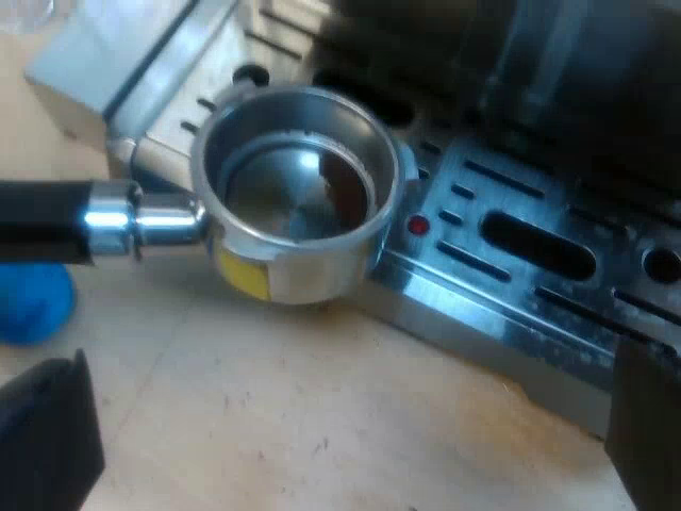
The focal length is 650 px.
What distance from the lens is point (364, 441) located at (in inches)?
12.77

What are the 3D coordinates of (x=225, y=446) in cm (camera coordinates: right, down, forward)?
(-6.1, 8.8, 32.1)

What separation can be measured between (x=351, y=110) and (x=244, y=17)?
16.4cm

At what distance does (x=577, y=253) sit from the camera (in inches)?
12.00

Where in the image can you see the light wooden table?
[319, 427]

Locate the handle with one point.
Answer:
(43, 218)

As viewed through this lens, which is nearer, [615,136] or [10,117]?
[615,136]

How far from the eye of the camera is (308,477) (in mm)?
317

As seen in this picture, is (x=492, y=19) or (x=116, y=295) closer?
(x=492, y=19)

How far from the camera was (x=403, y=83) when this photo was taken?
0.337 metres

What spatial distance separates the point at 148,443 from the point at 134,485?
0.066 feet

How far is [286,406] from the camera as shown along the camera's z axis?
12.98 inches

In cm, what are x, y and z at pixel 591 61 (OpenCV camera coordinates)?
(11.1, -9.5, 30.2)

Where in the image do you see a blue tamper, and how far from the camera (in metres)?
(31,303), 0.321 metres

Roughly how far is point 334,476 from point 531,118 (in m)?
0.203

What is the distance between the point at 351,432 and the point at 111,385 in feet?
0.405

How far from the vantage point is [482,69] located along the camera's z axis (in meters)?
0.337

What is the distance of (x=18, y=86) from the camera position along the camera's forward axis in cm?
39.4

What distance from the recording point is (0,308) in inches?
12.28

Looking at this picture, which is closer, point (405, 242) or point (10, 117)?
point (405, 242)
